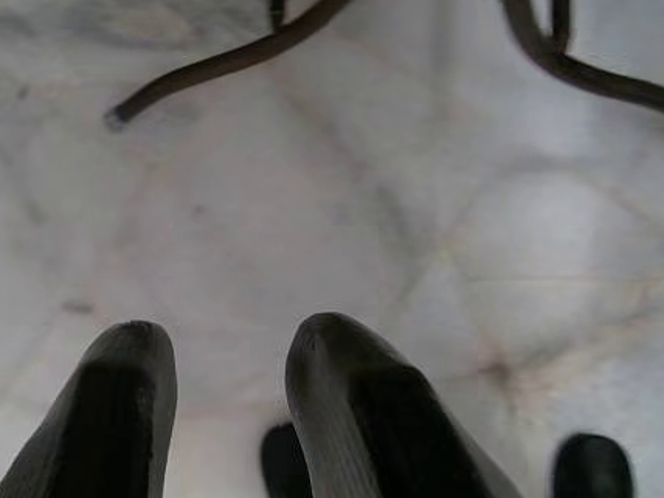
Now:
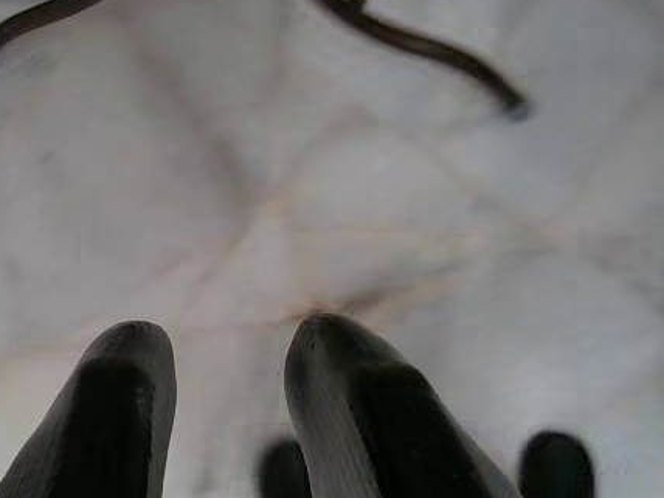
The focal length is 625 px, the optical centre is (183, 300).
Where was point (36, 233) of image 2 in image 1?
[191, 290]
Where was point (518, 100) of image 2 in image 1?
out of view
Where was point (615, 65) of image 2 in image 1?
out of view
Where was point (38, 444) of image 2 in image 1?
on the gripper
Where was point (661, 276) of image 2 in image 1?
out of view
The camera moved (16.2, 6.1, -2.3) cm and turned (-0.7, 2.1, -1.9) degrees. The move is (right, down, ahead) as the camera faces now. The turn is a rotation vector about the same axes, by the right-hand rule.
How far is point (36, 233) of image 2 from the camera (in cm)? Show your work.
Match in image 1: (191, 290)
Lens distortion: small
With the camera's turn undone = (191, 290) rotated by (0.7, -2.1, 1.9) degrees = (169, 282)
Parallax in x = 169 - 36 = 133 px
Pixels from centre = 169 - 183 = -14 px
Depth = (focal length · move right - pixels from centre · move ahead) / parallax = (625 · 16.2 - (-14) · (-2.3)) / 133 = (10125 - 32.2) / 133 = 10092.8 / 133 = 75.9 cm
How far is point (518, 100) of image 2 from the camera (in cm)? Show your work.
Match in image 1: out of view, so can't triangulate
Estimated depth ≈ 72.0 cm
